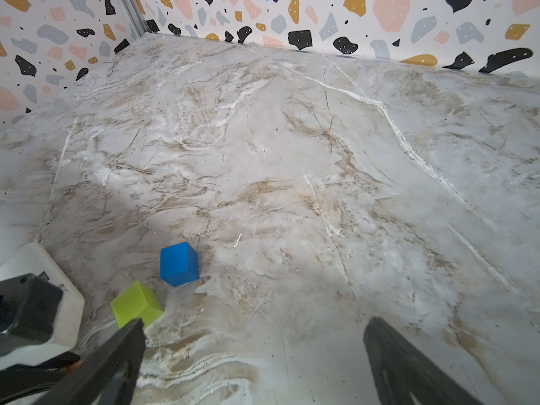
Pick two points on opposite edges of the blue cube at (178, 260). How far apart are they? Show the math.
Actual span ≈ 4.0 cm
Edges: (177, 244), (180, 285)
Span in the image = √((180 − 177)² + (285 − 244)²) = 41 px
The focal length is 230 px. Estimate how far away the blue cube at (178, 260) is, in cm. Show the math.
Depth = focal length × actual span ÷ span in the image = 230 × 4.0 ÷ 41 = 22.4 cm
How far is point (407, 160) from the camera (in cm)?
28.6
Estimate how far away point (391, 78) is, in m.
0.379
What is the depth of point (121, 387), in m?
0.080
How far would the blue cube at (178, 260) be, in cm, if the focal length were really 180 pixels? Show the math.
Depth = focal length × actual span ÷ span in the image = 180 × 4.0 ÷ 41 = 17.6 cm
